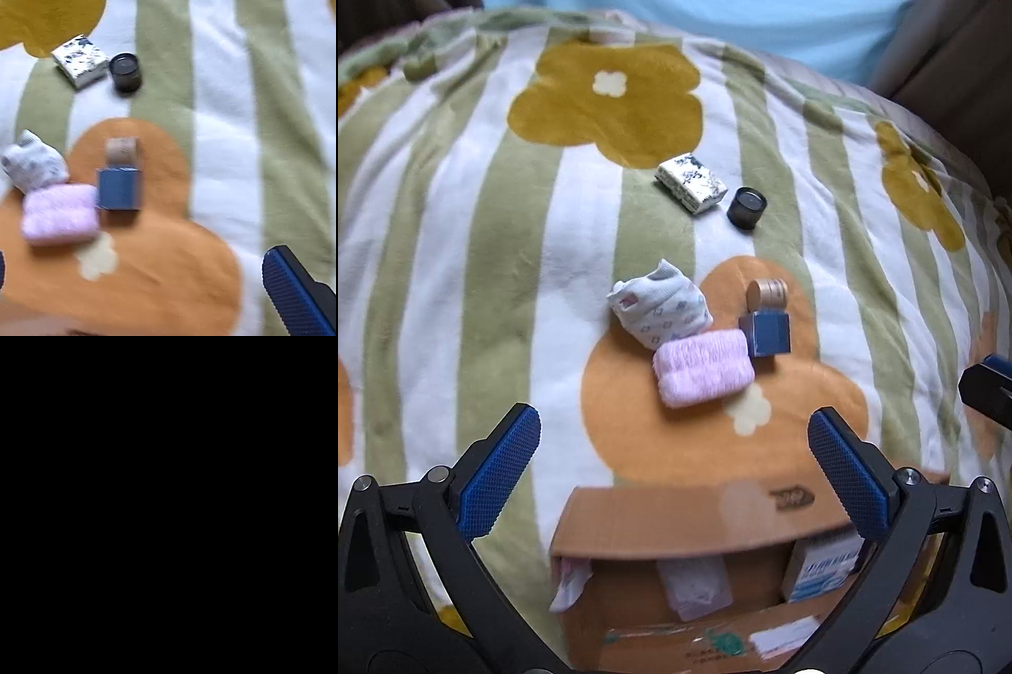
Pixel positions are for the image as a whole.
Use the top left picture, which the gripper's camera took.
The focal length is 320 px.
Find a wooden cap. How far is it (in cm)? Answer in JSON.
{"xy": [120, 151], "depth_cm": 30.2}
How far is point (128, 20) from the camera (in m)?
0.383
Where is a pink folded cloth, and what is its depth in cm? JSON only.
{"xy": [60, 214], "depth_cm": 29.3}
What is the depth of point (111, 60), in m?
0.376
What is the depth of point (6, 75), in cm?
39.6
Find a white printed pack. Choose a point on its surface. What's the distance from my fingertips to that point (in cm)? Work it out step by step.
Where the fingertips would meet: at (132, 249), depth ≈ 12.9 cm
White printed pack: at (79, 61), depth ≈ 35.6 cm
Ahead = object depth - fingertip depth = 35.6 - 12.9 = 22.7 cm
Right of the fingertips ≈ -6.0 cm
Down from the fingertips ≈ -15.4 cm
Total distance = sqrt(ahead^2 + right^2 + down^2) = sqrt(22.7^2 + (-6.0)^2 + (-15.4)^2) = 28.1 cm
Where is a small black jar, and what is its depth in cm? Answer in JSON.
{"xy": [125, 71], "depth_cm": 33.7}
